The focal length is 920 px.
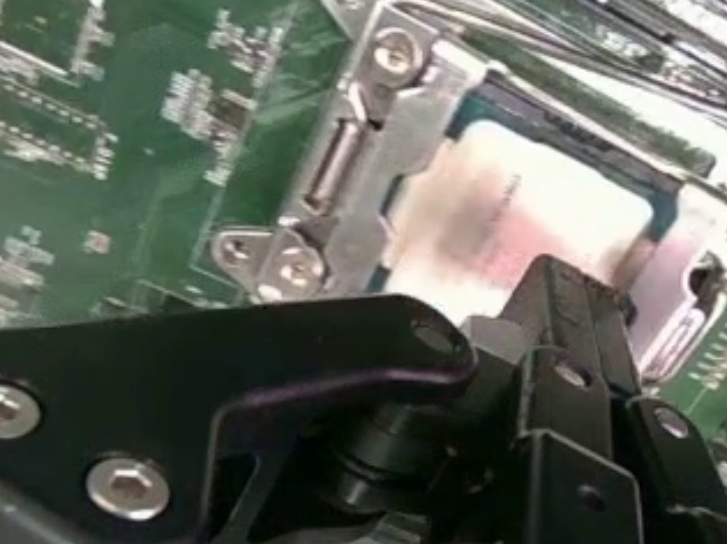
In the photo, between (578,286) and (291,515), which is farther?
(578,286)

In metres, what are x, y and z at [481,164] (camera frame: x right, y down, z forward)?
(0.021, -0.019, 0.166)

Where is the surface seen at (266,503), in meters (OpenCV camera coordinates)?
(-0.011, 0.027, 0.107)

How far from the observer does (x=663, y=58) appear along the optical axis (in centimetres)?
15.9

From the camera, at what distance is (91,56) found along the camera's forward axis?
17.7 centimetres

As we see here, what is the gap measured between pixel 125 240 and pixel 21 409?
11.8cm

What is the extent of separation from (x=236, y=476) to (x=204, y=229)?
97 millimetres

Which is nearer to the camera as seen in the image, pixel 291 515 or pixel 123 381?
pixel 123 381

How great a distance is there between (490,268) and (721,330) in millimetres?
52

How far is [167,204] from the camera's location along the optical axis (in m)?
0.187

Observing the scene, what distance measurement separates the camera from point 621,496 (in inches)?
3.66

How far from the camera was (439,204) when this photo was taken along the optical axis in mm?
171

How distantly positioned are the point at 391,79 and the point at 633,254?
2.16 inches

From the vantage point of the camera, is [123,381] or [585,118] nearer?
[123,381]

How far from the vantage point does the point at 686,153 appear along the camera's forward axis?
0.166 m

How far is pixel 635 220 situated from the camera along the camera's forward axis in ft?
0.544

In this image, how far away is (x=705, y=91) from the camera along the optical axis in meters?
0.161

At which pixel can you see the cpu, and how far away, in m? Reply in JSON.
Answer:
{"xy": [499, 206], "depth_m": 0.169}
